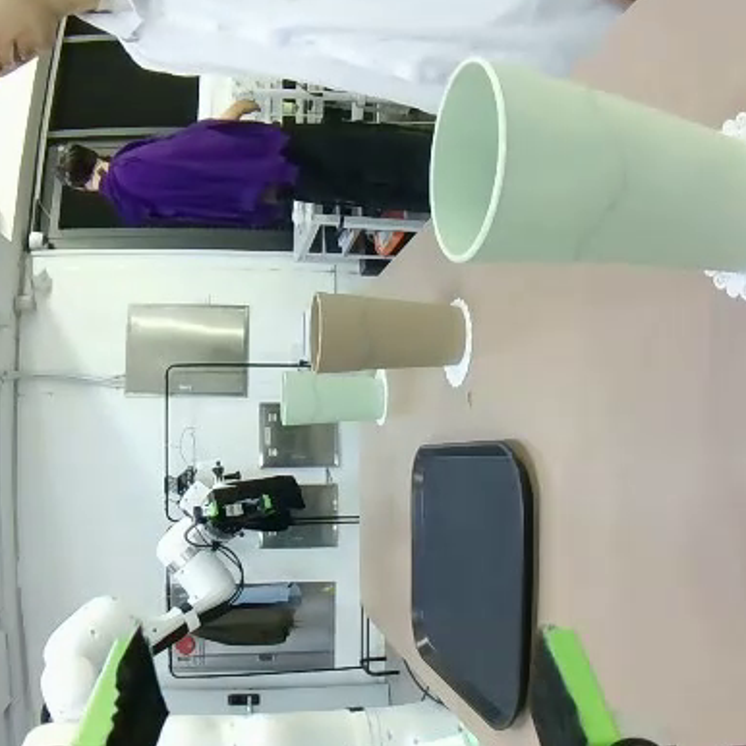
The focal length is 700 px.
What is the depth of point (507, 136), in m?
0.22
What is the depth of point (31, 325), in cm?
448.7
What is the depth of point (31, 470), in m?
4.36
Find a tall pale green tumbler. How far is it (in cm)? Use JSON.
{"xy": [551, 171], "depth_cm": 23.1}
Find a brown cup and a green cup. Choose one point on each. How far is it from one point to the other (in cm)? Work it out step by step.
Brown cup: pixel (358, 335), depth ≈ 70.1 cm
Green cup: pixel (315, 399), depth ≈ 107.3 cm
Gap in the image plane ≈ 6.6 cm
Depth gap = 107.3 − 70.1 = 37.2 cm
Total distance = √(gap in the image plane² + depth gap²) = √(6.6² + 37.2²) = 37.8 cm
